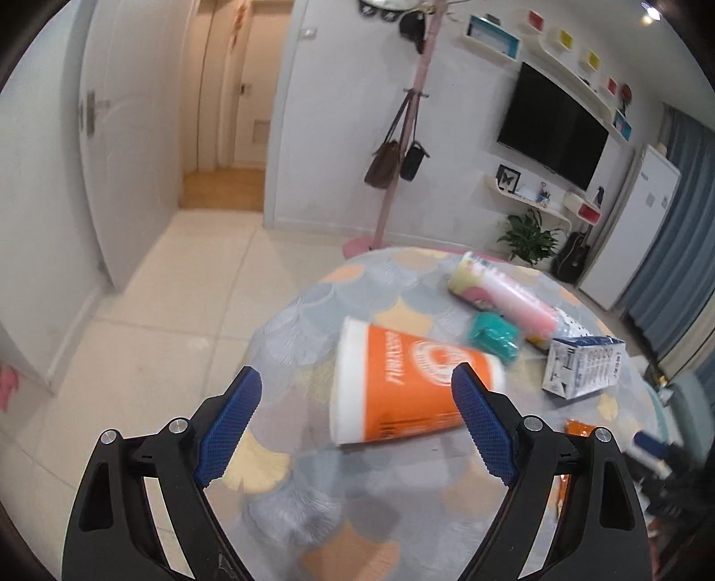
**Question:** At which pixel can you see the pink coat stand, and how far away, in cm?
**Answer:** (423, 73), 95.2 cm

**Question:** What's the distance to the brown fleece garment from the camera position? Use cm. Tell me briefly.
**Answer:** I can't spot any brown fleece garment.

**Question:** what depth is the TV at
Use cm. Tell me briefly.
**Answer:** Looks like 119.1 cm.

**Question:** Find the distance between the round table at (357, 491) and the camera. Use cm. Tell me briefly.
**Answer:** I'd estimate 14.2 cm.

